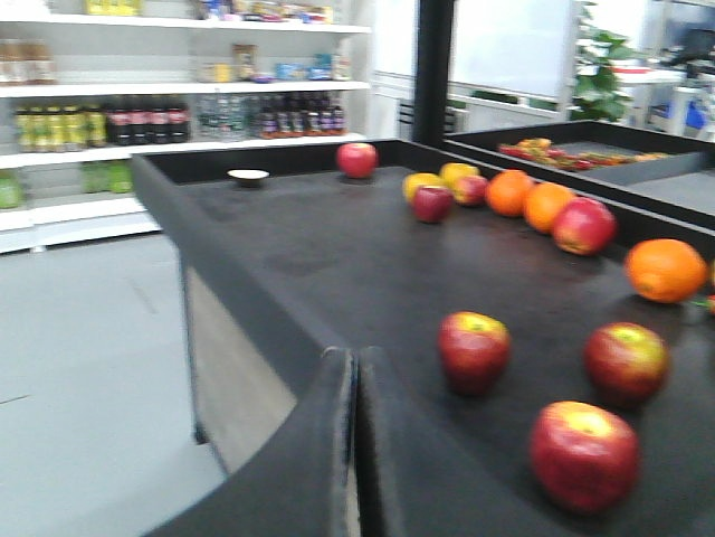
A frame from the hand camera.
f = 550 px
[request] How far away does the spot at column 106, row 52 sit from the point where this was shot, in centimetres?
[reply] Approximately 278.3 centimetres.
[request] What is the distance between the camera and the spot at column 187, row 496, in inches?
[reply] Approximately 50.9 inches.
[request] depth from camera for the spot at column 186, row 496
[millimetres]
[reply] Approximately 1294 millimetres.
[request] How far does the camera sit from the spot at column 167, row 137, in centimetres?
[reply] Approximately 286.7 centimetres.
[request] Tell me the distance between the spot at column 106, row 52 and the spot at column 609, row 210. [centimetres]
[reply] Approximately 261.9 centimetres.
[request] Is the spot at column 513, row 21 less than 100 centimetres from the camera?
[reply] No.
